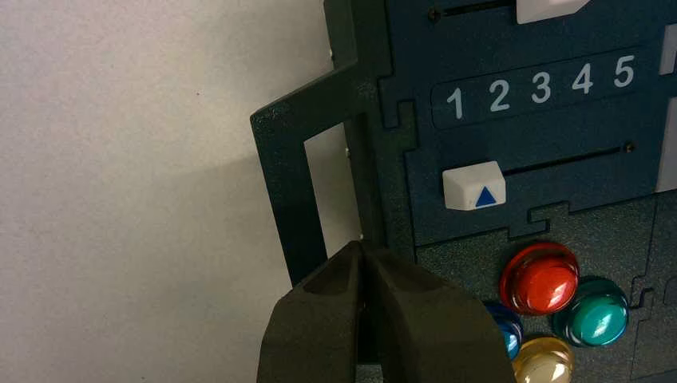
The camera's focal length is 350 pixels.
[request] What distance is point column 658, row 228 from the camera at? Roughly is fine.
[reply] It's 14 centimetres away.
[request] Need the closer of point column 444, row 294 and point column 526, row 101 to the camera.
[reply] Point column 444, row 294 is nearer the lens.
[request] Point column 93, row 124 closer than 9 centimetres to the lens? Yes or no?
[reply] No.
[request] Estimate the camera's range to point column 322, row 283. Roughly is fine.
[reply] Somewhere near 9 centimetres.
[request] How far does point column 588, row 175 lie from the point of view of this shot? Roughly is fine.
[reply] The camera is 13 centimetres from point column 588, row 175.
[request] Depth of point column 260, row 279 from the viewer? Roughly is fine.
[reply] Point column 260, row 279 sits about 23 centimetres away.
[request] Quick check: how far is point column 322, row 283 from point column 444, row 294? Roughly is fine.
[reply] Just about 3 centimetres.
